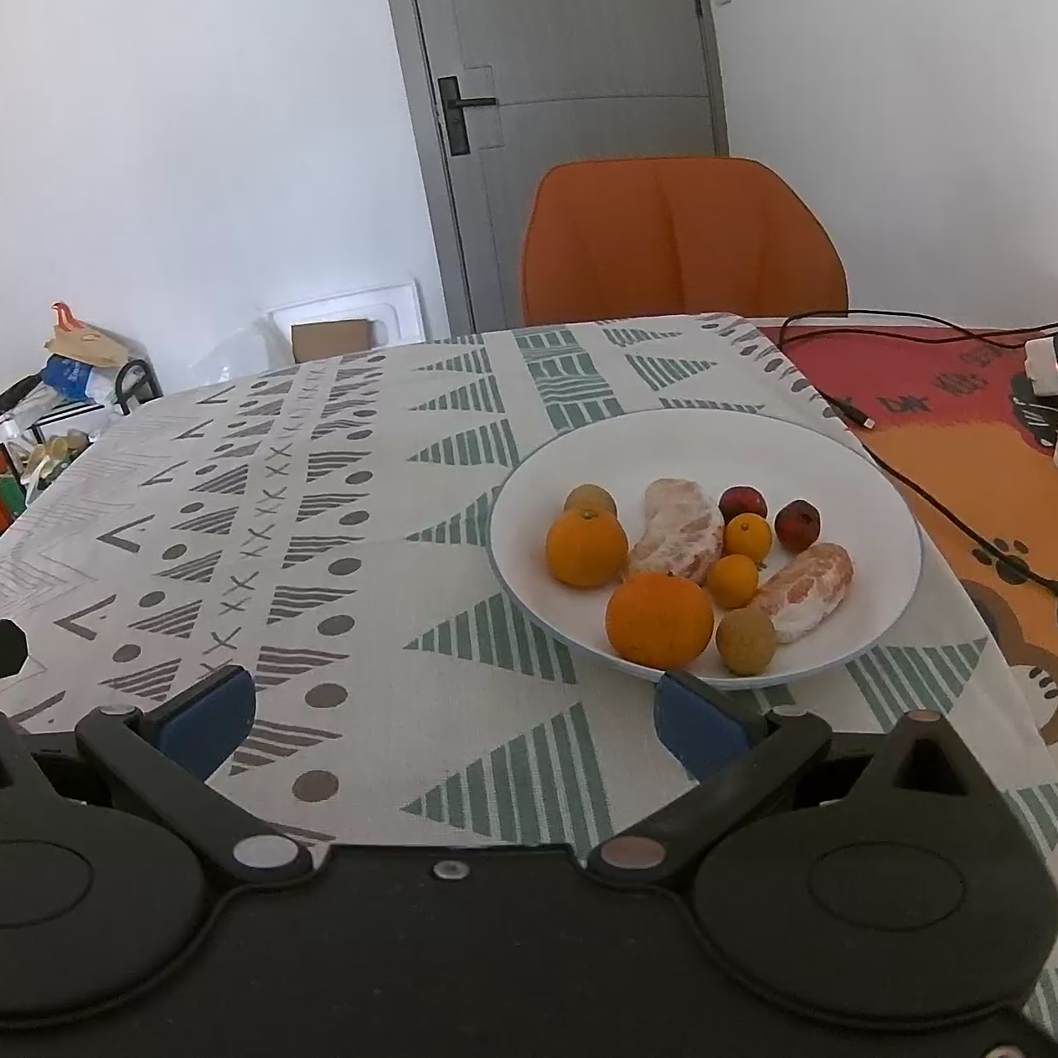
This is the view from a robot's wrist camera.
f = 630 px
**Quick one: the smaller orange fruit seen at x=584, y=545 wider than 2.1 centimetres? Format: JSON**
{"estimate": true}

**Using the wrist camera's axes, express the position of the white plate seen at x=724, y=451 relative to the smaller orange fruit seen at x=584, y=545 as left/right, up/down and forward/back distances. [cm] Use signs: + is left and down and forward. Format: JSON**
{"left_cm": -9.7, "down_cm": -5.1, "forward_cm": 5.8}

